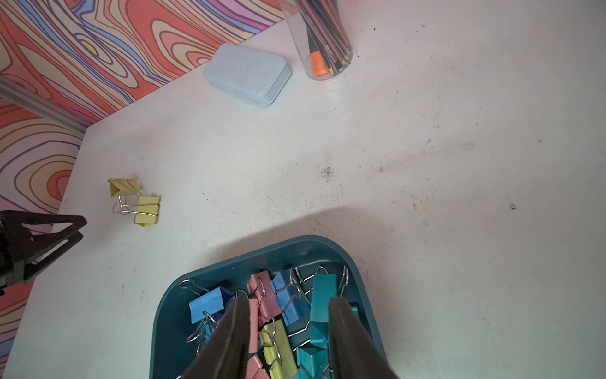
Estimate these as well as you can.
Give the pixel coordinates of the front-edge storage box.
Answer: (294, 250)
